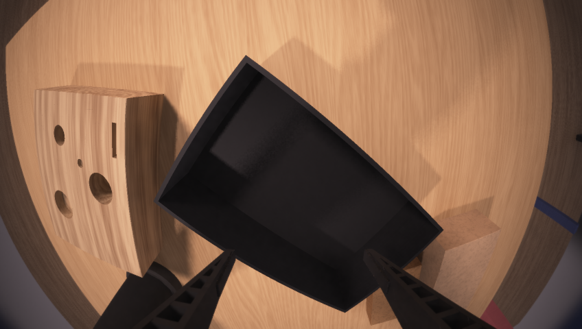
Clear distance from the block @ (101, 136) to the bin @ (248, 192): 32 millimetres
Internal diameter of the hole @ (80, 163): 9 millimetres
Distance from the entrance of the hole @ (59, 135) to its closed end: 13 millimetres
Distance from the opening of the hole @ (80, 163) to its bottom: 4 millimetres
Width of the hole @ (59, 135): 21 millimetres
